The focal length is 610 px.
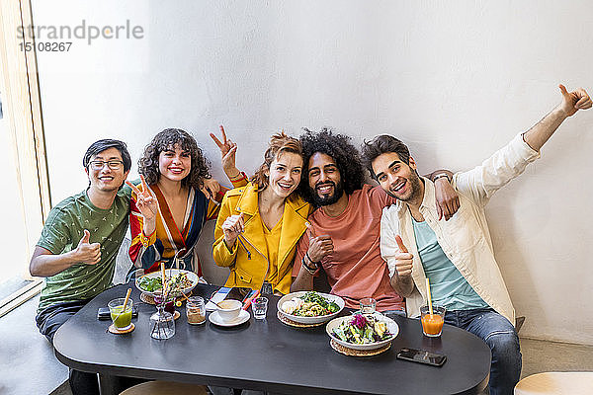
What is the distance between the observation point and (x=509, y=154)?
2773mm

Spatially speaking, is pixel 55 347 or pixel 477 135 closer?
pixel 55 347

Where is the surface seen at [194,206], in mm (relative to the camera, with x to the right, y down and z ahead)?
(-549, 50, 3256)

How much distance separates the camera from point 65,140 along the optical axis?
11.8 feet

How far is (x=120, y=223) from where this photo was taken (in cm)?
313

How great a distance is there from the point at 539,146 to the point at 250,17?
1575mm

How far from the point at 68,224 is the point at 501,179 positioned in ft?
6.84

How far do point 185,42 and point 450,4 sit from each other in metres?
1.40

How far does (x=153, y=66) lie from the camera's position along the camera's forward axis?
3.37 m

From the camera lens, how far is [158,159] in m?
3.21

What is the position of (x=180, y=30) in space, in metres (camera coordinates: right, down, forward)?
(-0.63, -0.91, 3.28)

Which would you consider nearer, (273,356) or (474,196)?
(273,356)

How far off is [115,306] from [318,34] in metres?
1.66

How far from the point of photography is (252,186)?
10.3 ft

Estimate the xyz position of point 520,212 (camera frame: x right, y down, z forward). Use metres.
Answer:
(1.12, 0.08, 3.04)

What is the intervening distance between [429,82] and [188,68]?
1.30 metres

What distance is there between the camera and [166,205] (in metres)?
3.21

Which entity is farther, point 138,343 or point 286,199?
point 286,199

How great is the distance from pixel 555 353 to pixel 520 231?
63cm

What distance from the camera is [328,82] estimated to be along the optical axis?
3133 millimetres

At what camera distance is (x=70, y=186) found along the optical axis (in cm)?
368
